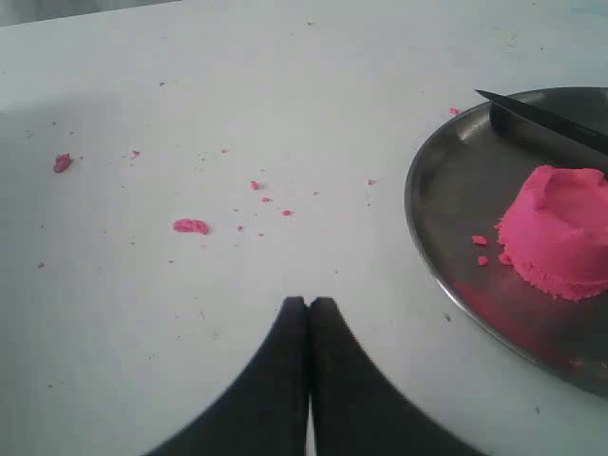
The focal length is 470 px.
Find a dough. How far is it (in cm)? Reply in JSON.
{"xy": [560, 231], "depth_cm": 24.6}
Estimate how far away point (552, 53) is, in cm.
44.7
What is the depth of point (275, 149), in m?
0.386
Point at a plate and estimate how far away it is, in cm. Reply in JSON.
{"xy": [432, 238], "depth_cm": 29.6}
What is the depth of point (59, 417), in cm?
24.4
